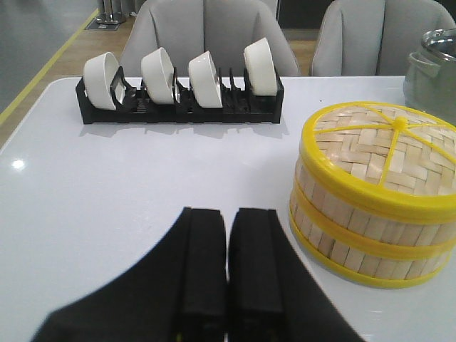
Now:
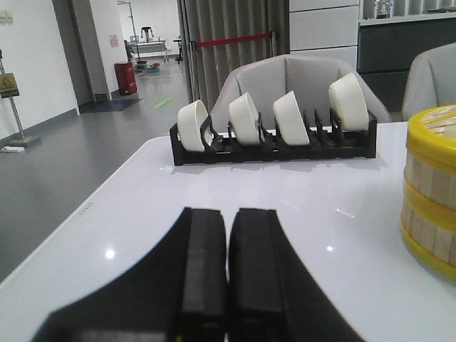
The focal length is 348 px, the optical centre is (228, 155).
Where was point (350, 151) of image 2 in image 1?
[258, 116]
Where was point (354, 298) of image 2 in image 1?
hidden
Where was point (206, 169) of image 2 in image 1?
[118, 130]
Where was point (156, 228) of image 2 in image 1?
[67, 209]
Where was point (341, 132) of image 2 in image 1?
[252, 97]
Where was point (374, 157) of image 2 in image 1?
[278, 122]
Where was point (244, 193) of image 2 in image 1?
[157, 164]
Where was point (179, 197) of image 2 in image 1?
[93, 165]
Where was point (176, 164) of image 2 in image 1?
[85, 122]
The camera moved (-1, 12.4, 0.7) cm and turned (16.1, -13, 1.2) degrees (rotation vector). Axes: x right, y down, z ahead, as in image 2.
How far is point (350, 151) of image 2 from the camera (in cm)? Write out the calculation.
In image 1: (258, 116)
Lens distortion: small
Without the rotation = (258, 116) rotated by (-16.1, 13, -1.2) degrees = (342, 214)
Parallax in y = 214 − 151 = 63 px
Pixels from centre = 214 − 155 = 59 px
Depth = (focal length × move down − pixels from centre × move ahead) / parallax = (348 × 12.4 − 59 × 0.7) / 63 = (4315.2 − 41.3) / 63 = 4273.9 / 63 = 67.8 cm
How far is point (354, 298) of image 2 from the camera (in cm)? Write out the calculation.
In image 1: hidden, so can't triangulate
Estimated depth ≈ 35.0 cm
